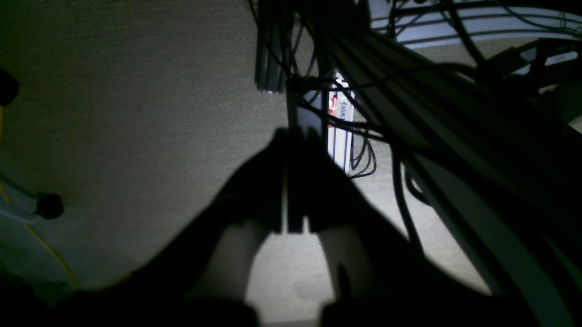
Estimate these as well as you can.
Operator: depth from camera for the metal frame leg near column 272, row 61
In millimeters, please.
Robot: About 531 millimeters.
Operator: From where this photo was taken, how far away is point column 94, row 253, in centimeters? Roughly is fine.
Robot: It's roughly 97 centimeters from the lens.
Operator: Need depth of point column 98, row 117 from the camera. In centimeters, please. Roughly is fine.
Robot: That's 63 centimeters.
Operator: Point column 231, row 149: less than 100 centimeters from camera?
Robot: Yes
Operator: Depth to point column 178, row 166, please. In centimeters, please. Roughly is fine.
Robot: Looks like 73 centimeters.
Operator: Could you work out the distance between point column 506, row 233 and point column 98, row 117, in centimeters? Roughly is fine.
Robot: My estimate is 81 centimeters.
